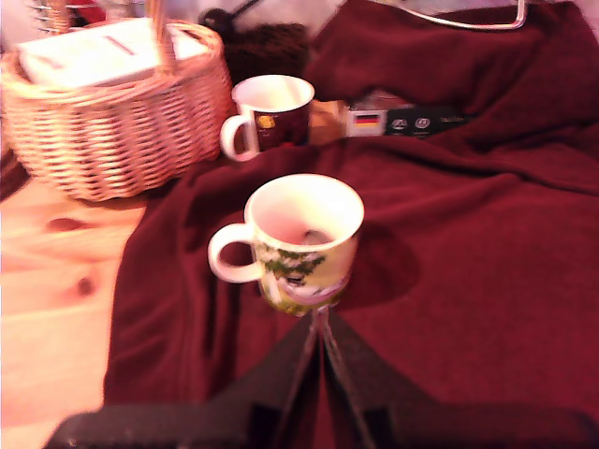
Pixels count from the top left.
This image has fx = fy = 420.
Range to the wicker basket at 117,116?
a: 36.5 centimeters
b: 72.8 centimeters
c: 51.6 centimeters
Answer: a
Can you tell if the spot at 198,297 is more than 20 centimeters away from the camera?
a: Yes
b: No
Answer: a
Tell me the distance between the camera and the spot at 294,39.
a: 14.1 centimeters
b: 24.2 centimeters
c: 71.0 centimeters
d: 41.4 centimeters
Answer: c
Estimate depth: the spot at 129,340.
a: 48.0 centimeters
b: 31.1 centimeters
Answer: b
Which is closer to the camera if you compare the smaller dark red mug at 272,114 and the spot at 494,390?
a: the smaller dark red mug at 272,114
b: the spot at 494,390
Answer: b
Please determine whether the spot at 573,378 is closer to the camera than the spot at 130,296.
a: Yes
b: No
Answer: a
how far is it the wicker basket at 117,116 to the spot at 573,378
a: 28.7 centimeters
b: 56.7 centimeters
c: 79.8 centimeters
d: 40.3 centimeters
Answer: d
